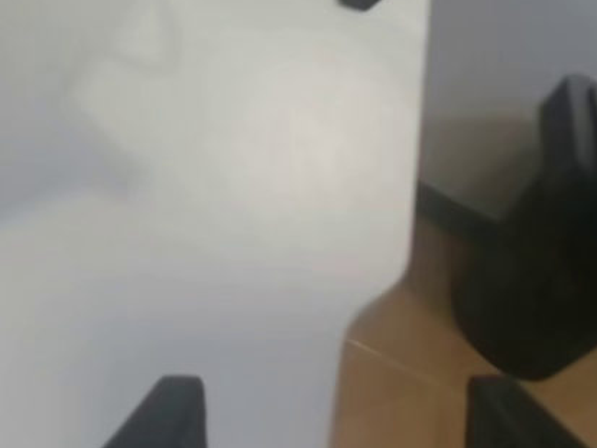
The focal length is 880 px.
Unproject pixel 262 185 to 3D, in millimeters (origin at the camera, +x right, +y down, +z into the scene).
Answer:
(-15, -16, 370)

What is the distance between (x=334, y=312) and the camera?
351mm

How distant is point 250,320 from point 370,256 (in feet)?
0.240

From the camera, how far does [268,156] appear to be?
382 mm

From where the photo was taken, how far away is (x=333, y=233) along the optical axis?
37.6 cm

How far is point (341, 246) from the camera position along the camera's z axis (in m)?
0.374

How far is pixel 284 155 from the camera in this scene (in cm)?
38.6

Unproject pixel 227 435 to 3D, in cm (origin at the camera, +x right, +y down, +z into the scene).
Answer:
(-2.3, 7.0, 29.8)

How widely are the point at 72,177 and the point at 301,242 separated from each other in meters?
0.096

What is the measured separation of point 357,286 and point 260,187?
0.190 feet

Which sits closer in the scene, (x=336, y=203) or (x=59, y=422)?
(x=59, y=422)

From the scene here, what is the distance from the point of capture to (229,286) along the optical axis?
0.333 m

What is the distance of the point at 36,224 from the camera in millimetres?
306

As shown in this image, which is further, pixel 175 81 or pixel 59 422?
pixel 175 81

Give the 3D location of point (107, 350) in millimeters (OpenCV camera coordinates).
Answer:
(-63, 41, 294)

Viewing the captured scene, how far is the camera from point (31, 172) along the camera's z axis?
317mm

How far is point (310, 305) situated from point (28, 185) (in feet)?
0.378

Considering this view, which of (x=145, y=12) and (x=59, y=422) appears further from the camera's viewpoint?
(x=145, y=12)

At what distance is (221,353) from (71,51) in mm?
140

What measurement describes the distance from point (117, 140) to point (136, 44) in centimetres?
5.7

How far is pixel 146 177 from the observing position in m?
0.342
